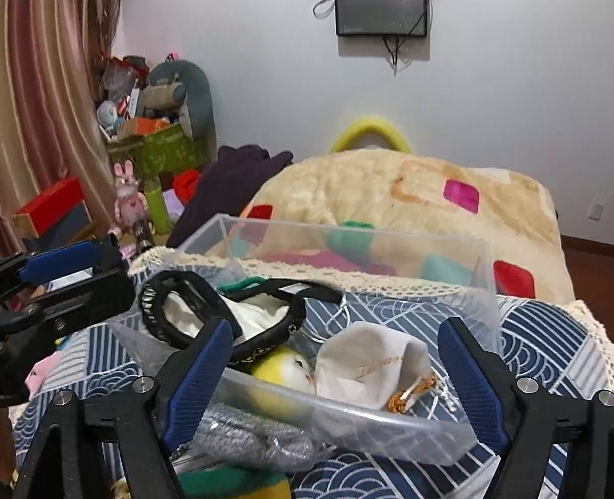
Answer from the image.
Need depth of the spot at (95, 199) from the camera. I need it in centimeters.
Roughly 149.9 centimeters
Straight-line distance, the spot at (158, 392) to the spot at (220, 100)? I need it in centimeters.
Roughly 178.8 centimeters
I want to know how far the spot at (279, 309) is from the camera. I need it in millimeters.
Roughly 221 millimeters
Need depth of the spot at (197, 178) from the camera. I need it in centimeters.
Roughly 110.0 centimeters
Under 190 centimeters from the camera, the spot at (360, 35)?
Yes
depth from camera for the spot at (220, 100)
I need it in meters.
Roughly 1.565 meters
